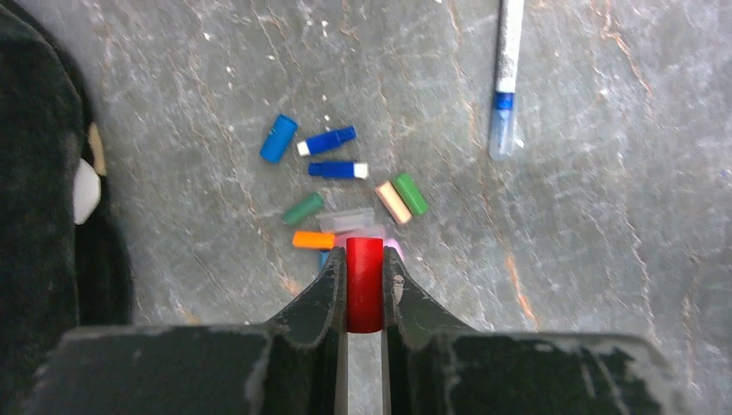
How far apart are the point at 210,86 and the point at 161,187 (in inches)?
3.52

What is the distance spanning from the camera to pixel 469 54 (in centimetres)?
23.9

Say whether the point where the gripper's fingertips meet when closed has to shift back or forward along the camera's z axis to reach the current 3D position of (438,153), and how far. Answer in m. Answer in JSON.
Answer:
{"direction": "forward", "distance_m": 0.108}

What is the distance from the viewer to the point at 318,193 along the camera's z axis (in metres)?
0.275

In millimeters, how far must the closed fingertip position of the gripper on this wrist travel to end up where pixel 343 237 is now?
128

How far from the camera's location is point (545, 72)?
0.236m

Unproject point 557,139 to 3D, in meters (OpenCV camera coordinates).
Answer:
(0.122, -0.045, 0.245)

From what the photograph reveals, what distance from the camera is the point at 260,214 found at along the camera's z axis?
286mm

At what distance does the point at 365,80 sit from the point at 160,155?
0.547 ft

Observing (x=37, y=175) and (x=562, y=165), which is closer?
(x=37, y=175)

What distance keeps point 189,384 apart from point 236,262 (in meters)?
0.284

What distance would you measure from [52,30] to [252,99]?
158mm

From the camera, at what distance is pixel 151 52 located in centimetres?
26.5

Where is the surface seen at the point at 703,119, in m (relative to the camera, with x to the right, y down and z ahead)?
(0.208, -0.056, 0.231)

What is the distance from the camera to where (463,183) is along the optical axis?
0.260m

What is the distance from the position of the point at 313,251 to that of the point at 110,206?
172mm

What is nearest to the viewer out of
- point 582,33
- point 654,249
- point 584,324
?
point 582,33

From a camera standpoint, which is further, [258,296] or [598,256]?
[258,296]

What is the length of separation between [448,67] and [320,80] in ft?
0.282

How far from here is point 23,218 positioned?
197mm

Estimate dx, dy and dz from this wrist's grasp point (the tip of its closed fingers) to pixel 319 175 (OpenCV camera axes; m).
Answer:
(-0.036, -0.043, 0.122)

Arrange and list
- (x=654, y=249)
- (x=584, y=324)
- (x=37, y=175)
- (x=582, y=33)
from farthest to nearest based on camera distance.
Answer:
(x=584, y=324), (x=654, y=249), (x=582, y=33), (x=37, y=175)

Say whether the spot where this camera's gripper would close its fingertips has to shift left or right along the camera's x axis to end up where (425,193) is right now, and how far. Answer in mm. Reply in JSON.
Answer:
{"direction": "right", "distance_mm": 40}

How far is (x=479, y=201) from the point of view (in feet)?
0.859

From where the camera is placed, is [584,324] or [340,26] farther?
[584,324]

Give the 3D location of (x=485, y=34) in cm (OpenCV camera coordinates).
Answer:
(7.2, -11.0, 23.5)

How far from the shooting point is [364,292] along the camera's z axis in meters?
0.118
